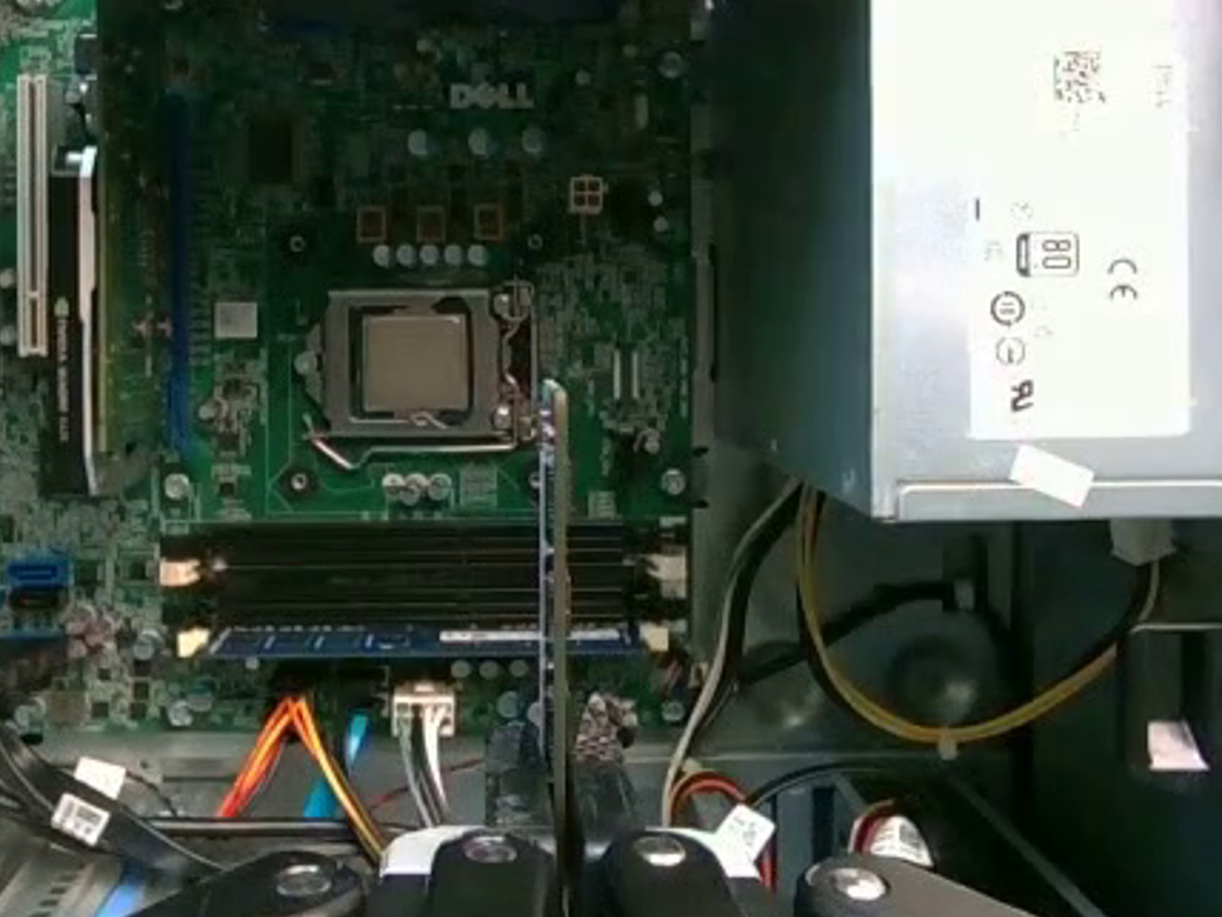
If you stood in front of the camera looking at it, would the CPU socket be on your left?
no
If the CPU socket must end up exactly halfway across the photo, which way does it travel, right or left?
right
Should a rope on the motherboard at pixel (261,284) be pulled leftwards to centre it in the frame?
no
